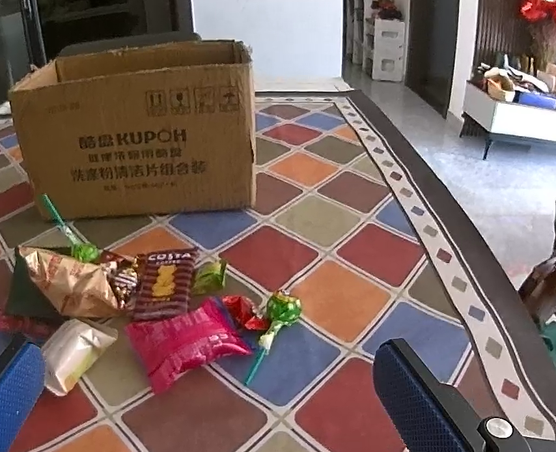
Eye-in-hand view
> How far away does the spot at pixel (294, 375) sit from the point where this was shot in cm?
25.0 cm
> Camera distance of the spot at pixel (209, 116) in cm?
33.9 cm
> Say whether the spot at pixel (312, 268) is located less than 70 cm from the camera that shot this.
Yes
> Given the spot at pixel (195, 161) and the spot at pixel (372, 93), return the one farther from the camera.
The spot at pixel (372, 93)
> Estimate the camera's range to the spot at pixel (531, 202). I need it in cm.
189.1 cm
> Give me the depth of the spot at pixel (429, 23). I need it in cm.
304.2 cm
